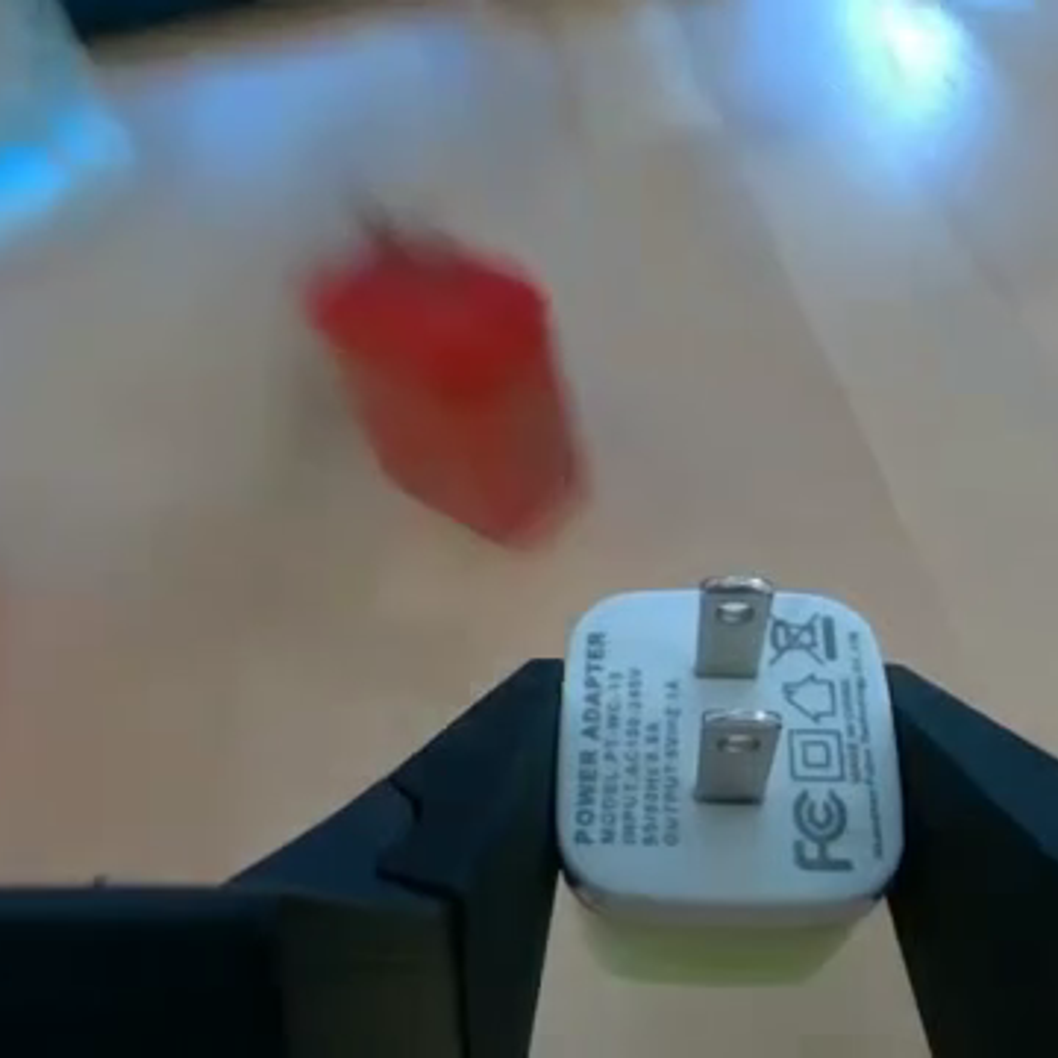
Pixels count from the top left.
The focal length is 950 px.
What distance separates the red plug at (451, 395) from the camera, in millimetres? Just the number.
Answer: 173
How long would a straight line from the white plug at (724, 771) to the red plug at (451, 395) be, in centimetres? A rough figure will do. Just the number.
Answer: 11
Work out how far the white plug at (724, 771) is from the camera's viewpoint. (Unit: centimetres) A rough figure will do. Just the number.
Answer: 9
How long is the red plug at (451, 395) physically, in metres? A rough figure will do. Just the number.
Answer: 0.07
